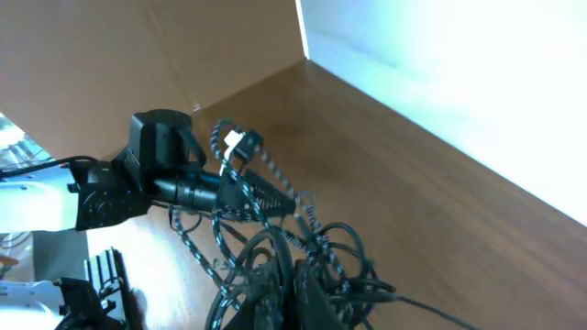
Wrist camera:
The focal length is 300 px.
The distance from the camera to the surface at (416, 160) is 0.668 metres.
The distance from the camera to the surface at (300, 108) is 0.873 metres.
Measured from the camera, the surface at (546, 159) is 0.508 metres away.
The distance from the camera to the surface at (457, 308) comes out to 0.460 metres.
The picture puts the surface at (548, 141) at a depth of 0.491 metres.
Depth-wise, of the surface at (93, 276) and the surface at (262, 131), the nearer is the surface at (93, 276).
